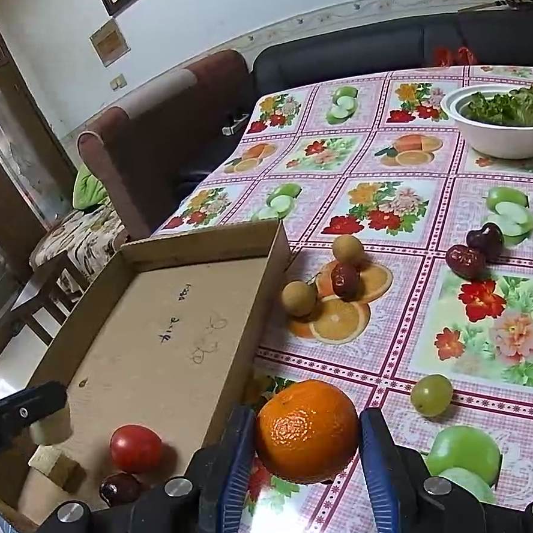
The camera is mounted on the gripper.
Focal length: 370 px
**Question:** Suppose a caption reads 'the orange at (x=306, y=435) appears on the right side of the green grape at (x=433, y=392)'. Is the caption correct?
**Answer:** no

**Question:** Suppose the tomato at (x=136, y=446) slid a tiny bit right within the picture. Would its on-screen distance from the green grape at (x=433, y=392) grow?
**Answer:** no

**Question:** In image terms, which way, right or left, should the gripper shift to go from the tomato at (x=136, y=446) over to the orange at (x=306, y=435)?
**Answer:** right

